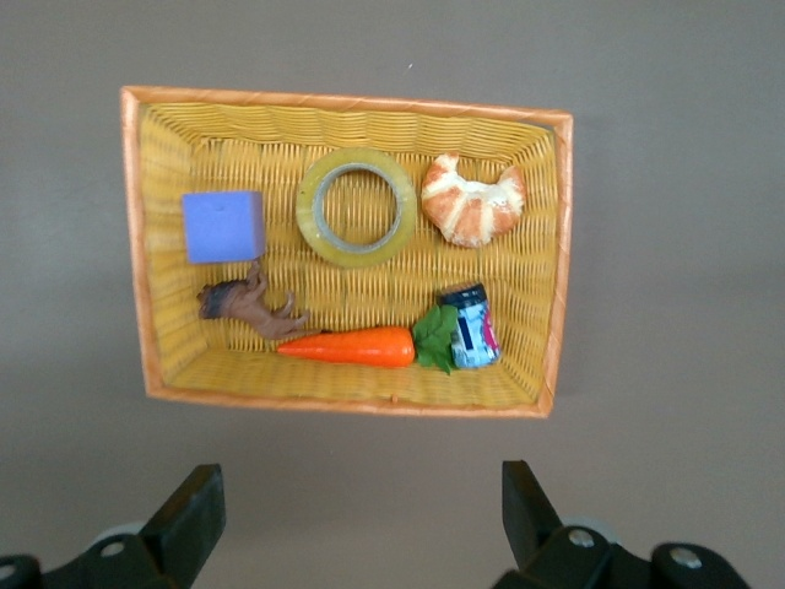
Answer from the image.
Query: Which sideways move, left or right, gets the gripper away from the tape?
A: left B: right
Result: B
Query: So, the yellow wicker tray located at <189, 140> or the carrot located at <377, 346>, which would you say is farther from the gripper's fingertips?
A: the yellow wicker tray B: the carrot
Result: A
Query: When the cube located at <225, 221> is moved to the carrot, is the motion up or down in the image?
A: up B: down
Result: B
